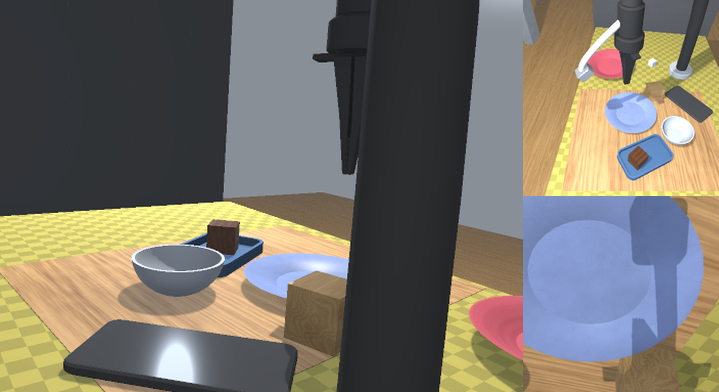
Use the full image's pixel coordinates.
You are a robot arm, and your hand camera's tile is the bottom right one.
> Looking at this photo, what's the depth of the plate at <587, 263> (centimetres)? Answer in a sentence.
Along the camera's viewing axis, the plate at <587, 263> is 21.0 centimetres out.
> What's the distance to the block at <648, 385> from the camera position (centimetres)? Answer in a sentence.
The z-distance from the camera to the block at <648, 385> is 23.9 centimetres.
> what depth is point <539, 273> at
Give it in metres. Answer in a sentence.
Seen from the camera, point <539, 273> lies at a depth of 0.213 metres.
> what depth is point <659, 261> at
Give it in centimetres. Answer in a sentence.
The distance between the lens and point <659, 261> is 20.8 centimetres.
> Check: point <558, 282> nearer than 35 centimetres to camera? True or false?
True
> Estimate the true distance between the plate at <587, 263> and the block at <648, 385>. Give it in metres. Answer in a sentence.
As the crow flies, the plate at <587, 263> to the block at <648, 385> is 0.112 metres.
